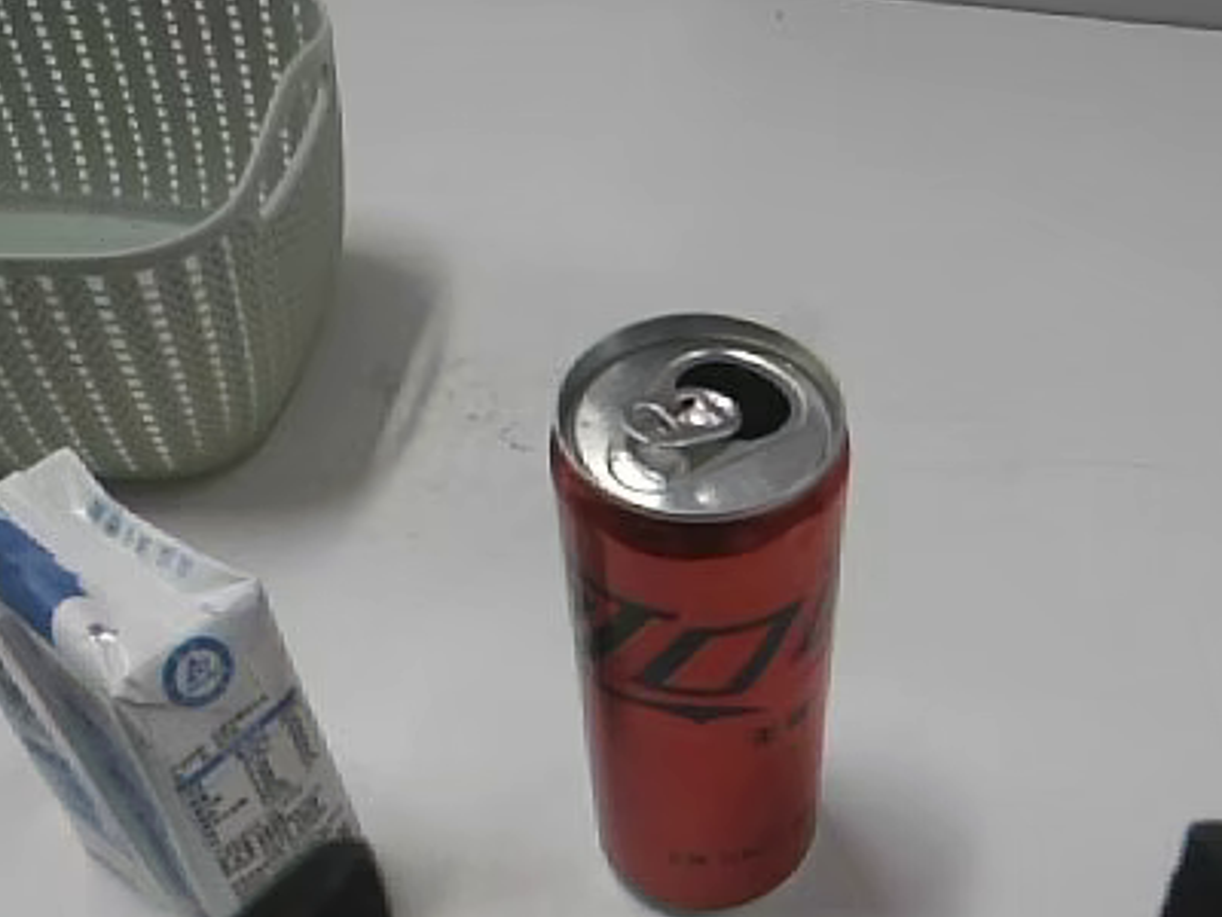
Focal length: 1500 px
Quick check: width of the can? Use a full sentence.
Width-wise, the can comes in at 1.9 in.
